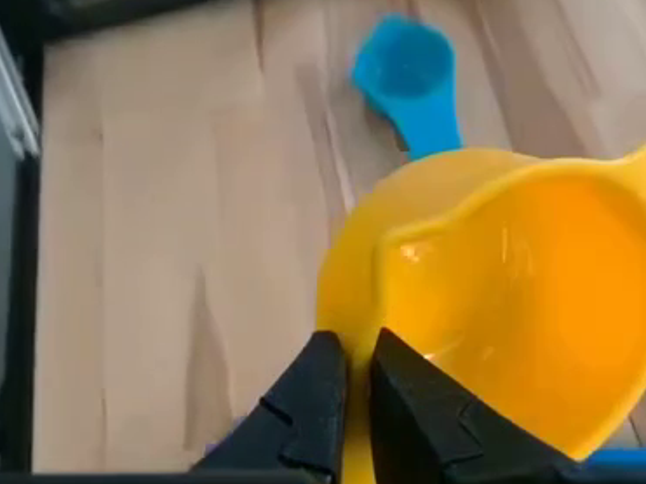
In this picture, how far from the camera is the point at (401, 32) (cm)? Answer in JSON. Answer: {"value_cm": 40}
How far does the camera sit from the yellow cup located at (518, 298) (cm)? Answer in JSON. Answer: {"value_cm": 14}
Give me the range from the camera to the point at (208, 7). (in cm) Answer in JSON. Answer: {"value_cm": 48}
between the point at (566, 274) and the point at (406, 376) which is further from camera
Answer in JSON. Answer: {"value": "point at (566, 274)"}
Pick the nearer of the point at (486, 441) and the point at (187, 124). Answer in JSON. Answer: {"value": "point at (486, 441)"}
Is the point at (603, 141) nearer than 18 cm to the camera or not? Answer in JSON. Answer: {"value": false}
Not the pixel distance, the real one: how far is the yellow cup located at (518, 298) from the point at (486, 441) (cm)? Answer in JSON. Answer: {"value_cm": 8}
